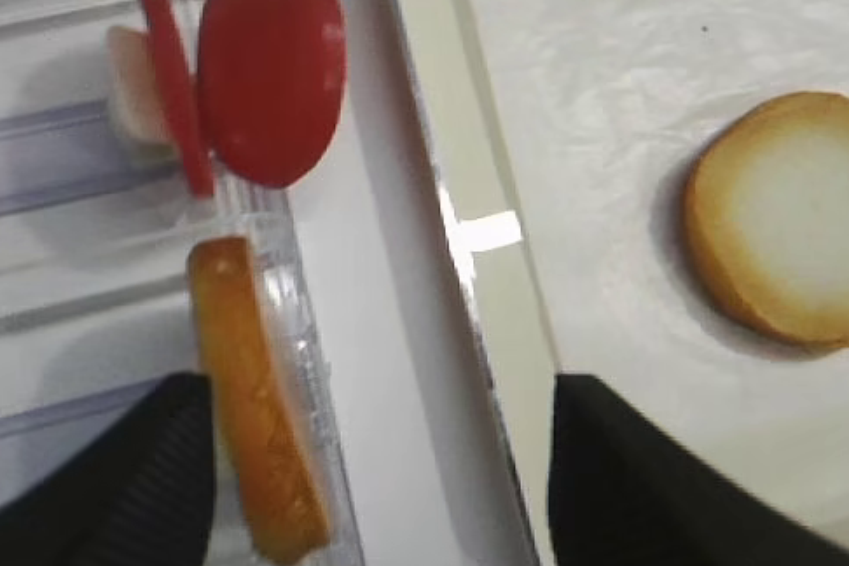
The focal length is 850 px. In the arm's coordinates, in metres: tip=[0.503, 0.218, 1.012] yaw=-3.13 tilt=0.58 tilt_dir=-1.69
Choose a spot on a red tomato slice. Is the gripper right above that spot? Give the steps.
Red tomato slice: pixel (271, 63)
Going straight down, the gripper lands at: (335, 422)
Error right in the image ≈ -0.023 m
Error up in the image ≈ 0.114 m
Image right, in the arm's axes = (cos(yaw), sin(yaw)) = (cos(-3.13), sin(-3.13)) = (-1.000, -0.012)
Image up, in the arm's axes = (-sin(yaw), cos(yaw)) = (0.012, -1.000)
Move = error right × image right + error up × image up = -0.023 × (-1.000, -0.012) + 0.114 × (0.012, -1.000) = (0.024, -0.114) m
Goal = tip + move = (0.503, 0.218) + (0.024, -0.114) = (0.527, 0.104) m
Length of the move = √(0.024² + (-0.114)²) = 0.116 m
Lined up (within 0.02 m)? 0.116 ≥ 0.02, so no
